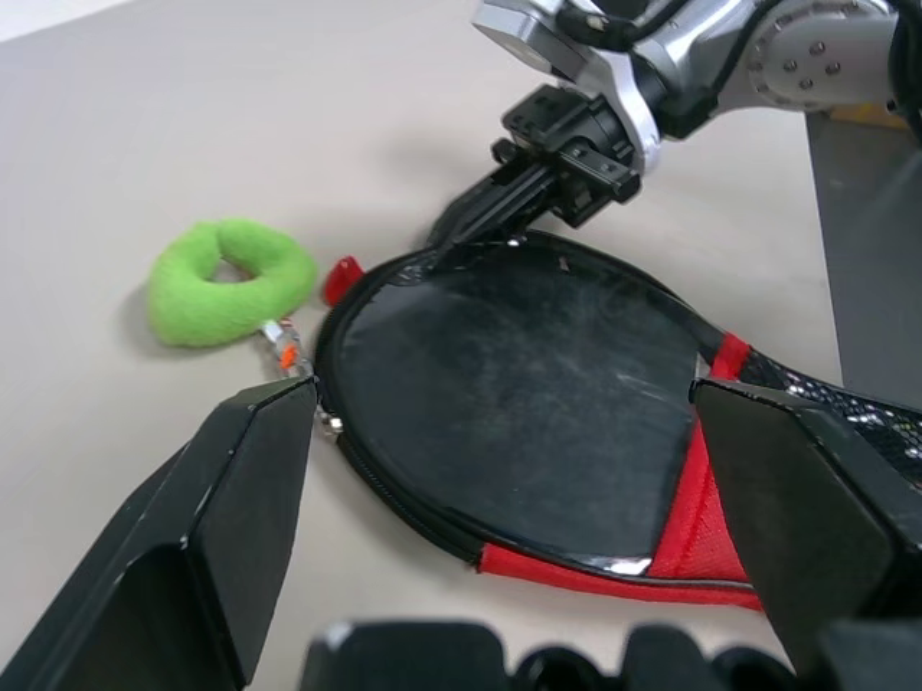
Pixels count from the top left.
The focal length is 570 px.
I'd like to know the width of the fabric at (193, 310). 6.7 cm.
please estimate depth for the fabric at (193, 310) 23.1 cm.
